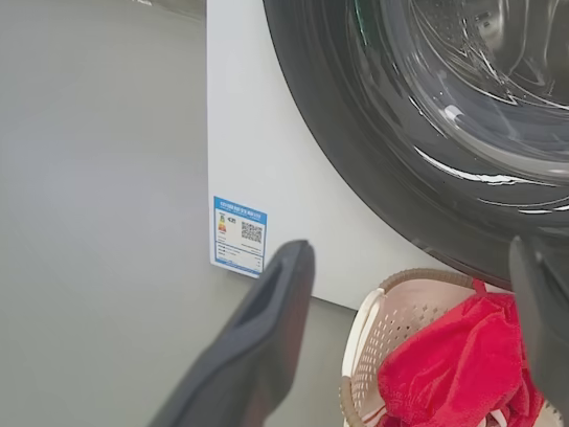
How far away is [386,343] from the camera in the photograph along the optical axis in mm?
554

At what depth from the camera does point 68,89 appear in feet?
3.427

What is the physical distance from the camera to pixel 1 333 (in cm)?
65.1

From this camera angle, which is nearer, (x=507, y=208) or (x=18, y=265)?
(x=507, y=208)

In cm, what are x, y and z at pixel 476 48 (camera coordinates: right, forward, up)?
(18.0, 45.0, 15.6)

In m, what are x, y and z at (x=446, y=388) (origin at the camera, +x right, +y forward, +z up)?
(0.147, 0.458, -0.161)

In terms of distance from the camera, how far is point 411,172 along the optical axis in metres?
0.465

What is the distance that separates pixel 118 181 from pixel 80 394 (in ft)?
1.166

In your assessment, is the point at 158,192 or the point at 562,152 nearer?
the point at 562,152

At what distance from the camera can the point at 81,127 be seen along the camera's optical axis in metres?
0.962

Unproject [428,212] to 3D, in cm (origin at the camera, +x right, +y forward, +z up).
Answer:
(13.6, 47.2, -0.1)

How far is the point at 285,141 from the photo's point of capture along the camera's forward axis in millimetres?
548

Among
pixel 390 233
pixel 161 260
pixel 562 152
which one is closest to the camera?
pixel 562 152

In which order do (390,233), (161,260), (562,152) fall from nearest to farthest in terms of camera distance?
(562,152)
(390,233)
(161,260)

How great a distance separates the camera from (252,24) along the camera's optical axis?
48.3 cm

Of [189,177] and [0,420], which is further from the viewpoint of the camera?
[189,177]

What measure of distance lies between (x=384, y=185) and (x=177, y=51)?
845mm

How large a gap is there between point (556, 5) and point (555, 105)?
0.091 meters

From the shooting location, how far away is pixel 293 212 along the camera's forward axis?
60.6 centimetres

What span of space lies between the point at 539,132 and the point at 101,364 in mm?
524

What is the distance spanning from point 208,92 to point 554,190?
1.177 ft

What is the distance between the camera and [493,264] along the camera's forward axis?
1.496 feet

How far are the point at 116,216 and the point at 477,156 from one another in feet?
1.793
